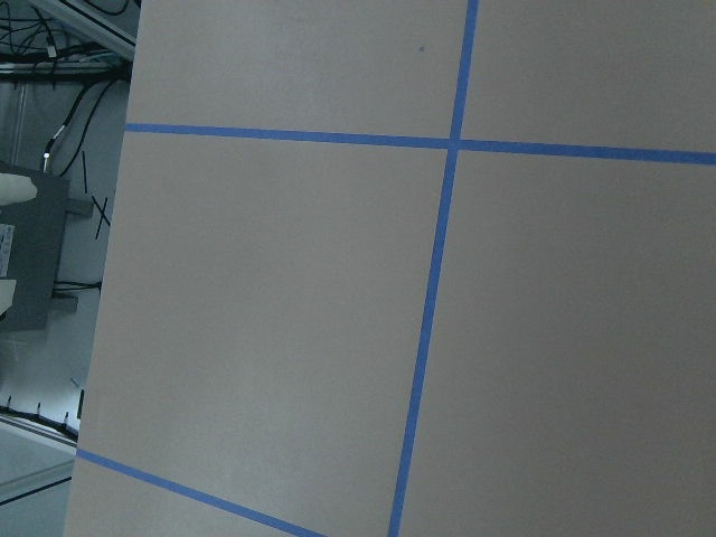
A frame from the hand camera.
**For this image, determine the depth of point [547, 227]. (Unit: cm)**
Depth: 46.4cm.

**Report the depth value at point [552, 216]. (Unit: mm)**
Roughly 463mm.

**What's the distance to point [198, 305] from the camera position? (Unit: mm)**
It's about 585mm away.

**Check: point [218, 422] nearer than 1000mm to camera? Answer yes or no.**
Yes

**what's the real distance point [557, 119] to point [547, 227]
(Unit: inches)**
About 3.9in, straight-line.

